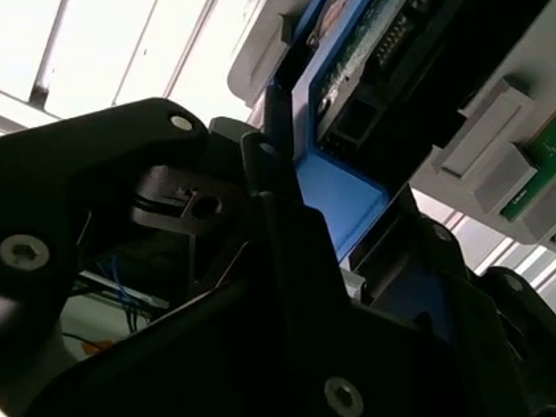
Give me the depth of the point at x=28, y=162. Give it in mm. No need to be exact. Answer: 81 mm
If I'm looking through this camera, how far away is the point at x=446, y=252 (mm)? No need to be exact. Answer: 113 mm
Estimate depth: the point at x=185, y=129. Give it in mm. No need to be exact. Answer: 108 mm
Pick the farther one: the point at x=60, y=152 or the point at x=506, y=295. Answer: The point at x=506, y=295
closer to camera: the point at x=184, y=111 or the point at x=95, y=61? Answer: The point at x=184, y=111
